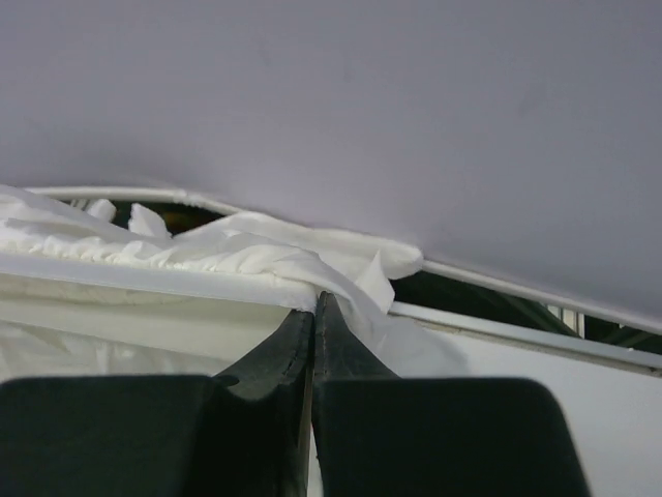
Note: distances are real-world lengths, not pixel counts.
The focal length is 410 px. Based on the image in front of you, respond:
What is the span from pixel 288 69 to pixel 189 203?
194mm

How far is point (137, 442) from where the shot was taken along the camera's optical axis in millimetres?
31

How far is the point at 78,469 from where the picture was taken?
30mm

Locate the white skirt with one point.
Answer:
[186,254]

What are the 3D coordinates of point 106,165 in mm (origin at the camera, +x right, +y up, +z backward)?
(-195, 74, -348)

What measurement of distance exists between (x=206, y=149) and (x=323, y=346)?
9.18 inches

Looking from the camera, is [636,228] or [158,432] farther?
[636,228]

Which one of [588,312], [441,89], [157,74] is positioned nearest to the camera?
[441,89]

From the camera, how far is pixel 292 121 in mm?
238

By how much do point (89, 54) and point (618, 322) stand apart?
402mm

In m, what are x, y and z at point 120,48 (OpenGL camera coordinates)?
(-0.119, 0.114, -0.226)

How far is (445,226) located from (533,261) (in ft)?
0.23

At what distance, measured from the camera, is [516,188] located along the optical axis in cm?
23.6

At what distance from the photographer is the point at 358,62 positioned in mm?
188

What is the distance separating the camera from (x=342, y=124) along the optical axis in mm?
228

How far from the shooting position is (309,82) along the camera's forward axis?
0.677 ft

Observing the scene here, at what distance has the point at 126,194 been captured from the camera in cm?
37.4

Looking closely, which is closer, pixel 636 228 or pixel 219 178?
pixel 636 228
